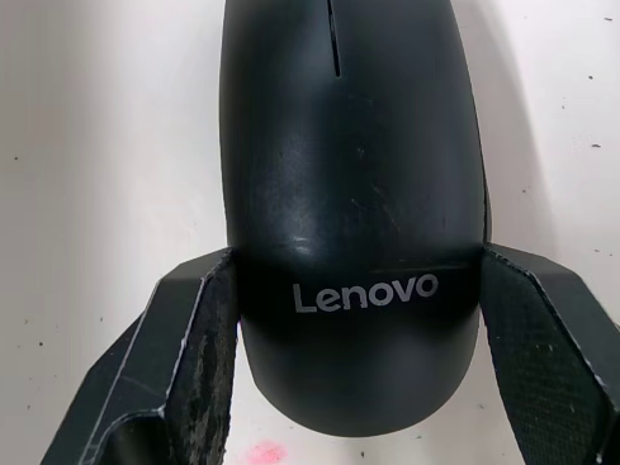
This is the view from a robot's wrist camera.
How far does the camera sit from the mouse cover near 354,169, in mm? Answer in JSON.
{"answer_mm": 88}
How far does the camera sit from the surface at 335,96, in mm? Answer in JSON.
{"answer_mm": 92}
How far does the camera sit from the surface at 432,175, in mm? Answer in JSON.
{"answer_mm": 89}
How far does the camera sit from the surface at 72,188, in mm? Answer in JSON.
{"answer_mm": 135}
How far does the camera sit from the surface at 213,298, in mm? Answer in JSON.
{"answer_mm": 78}
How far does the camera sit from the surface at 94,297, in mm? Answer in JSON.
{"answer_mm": 129}
